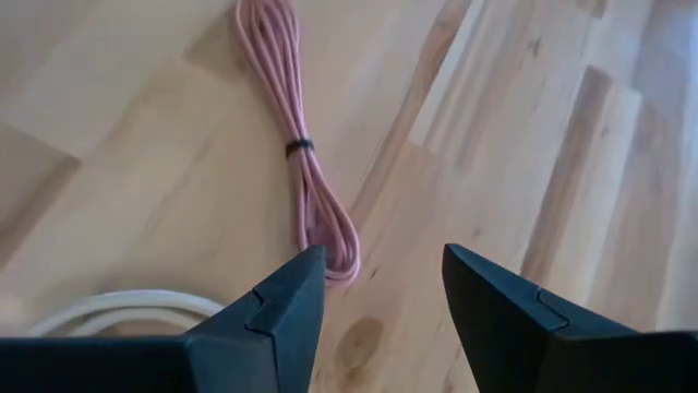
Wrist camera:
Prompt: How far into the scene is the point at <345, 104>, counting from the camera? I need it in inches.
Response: Looks like 7.6 in.

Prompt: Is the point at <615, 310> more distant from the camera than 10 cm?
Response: yep

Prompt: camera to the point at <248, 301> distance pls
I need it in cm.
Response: It's about 6.8 cm away.

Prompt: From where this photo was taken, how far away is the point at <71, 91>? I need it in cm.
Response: The depth is 17.0 cm.

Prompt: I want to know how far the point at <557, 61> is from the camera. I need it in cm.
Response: It's 22.9 cm away.

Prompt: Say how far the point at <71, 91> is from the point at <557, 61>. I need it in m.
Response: Looks like 0.278 m.

